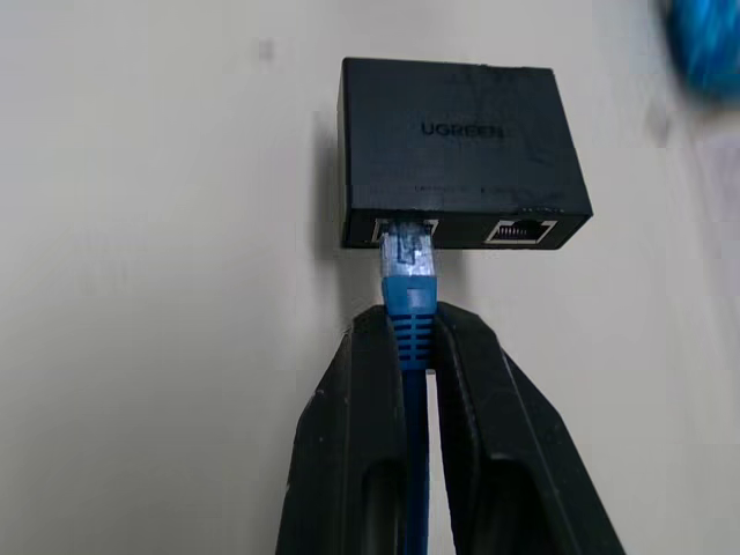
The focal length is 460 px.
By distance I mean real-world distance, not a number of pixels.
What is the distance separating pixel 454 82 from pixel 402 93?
13 millimetres

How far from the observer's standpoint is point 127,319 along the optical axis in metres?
0.111

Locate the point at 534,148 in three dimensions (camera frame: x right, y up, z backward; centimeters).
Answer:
(3.9, 3.0, -10.5)

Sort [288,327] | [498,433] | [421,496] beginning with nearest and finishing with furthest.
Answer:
[498,433] → [421,496] → [288,327]

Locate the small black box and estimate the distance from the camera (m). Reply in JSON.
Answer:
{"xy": [457, 147], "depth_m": 0.102}

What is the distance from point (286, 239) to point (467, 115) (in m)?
0.062

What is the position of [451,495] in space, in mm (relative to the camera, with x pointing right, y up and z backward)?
(14, -34, -71)

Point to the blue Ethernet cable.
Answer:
[409,303]

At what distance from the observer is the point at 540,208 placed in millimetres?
99

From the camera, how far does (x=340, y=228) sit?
0.107 m

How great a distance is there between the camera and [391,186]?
9.7cm

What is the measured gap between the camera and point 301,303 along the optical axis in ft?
0.441

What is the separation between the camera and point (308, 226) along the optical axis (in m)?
0.141

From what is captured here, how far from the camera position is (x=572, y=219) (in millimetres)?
103

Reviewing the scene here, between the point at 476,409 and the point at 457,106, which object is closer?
the point at 476,409

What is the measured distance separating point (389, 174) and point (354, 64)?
32mm

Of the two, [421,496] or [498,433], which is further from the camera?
[421,496]

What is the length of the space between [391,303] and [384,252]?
0.041 feet

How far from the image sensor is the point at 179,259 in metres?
0.120
